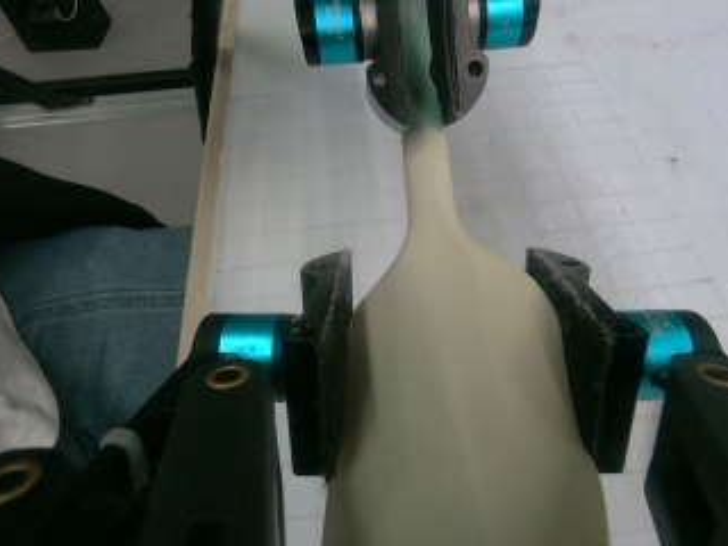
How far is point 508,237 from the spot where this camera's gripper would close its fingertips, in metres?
0.153

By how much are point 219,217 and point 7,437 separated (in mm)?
164

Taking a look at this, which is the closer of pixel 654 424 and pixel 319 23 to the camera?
pixel 319 23

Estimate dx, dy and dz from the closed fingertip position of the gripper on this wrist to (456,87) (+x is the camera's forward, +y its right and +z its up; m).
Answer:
(0.008, 0.008, 0.052)

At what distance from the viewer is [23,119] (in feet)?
4.489

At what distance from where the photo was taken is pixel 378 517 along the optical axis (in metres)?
0.067

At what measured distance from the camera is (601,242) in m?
0.244

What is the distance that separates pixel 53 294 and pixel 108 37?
158.4 centimetres

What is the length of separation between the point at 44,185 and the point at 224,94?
0.139m

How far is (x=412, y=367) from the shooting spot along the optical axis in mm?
77

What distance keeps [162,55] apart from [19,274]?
1.387 metres

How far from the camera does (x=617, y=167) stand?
10.69 inches

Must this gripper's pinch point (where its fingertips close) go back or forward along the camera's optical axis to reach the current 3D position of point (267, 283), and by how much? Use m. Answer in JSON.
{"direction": "forward", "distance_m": 0.136}

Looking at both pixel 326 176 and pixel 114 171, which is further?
pixel 114 171

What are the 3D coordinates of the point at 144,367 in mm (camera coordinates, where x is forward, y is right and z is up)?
(332, -144, -62)

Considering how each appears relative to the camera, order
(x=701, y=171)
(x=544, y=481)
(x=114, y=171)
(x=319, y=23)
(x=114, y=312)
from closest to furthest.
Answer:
(x=544, y=481)
(x=319, y=23)
(x=701, y=171)
(x=114, y=312)
(x=114, y=171)

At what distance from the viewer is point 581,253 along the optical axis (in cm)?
24.1

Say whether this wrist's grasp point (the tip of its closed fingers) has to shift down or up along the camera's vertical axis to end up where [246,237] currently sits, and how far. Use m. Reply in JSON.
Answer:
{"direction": "up", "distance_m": 0.025}

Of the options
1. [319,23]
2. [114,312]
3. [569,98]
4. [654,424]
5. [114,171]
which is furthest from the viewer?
[114,171]

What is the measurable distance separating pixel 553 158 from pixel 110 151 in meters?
1.258

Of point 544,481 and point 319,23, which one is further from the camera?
point 319,23

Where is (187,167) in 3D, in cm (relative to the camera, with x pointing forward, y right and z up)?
(120.9, -42.1, 25.4)

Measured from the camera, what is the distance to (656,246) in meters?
0.240

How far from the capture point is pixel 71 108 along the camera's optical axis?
1.380 metres

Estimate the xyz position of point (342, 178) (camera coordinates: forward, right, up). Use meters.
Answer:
(0.283, -0.012, 0.054)

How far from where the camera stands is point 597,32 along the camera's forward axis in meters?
0.345

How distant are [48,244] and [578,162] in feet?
1.127
